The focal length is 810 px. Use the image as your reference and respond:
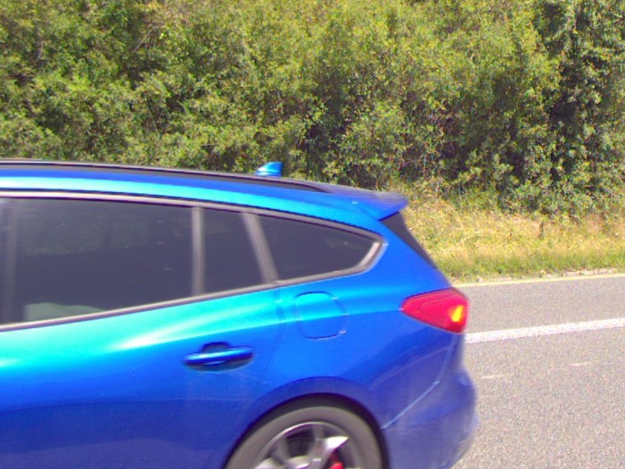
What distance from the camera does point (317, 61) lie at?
13.5 meters

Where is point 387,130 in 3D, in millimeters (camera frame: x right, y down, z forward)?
(1361, -1796, 14461)

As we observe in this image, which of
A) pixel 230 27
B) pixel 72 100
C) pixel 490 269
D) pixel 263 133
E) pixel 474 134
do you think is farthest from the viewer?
pixel 474 134

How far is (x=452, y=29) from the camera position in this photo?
15.9m

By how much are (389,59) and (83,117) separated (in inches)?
208

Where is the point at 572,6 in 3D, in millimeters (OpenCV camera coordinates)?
(5017, -4216, 15051)

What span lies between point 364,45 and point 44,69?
5238 mm

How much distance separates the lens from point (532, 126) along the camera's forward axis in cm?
1558

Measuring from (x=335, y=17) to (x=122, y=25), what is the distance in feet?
10.9

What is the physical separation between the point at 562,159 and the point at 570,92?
1312 millimetres

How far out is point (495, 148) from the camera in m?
15.4

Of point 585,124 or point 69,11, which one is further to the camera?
point 585,124

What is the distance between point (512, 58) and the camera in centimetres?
1492

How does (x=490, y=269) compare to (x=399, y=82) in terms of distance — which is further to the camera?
(x=399, y=82)

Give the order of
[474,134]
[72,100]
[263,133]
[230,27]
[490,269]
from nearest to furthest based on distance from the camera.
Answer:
[490,269], [72,100], [230,27], [263,133], [474,134]

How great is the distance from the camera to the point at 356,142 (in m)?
13.5

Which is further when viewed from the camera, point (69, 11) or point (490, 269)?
point (69, 11)

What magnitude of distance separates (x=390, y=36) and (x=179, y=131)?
4.19m

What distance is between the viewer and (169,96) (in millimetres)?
13313

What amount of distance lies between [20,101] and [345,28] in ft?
16.8

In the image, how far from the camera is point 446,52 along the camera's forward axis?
48.1 ft

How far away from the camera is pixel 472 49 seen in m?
14.5

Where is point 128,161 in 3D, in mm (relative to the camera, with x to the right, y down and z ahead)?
(-2725, -1060, 12282)
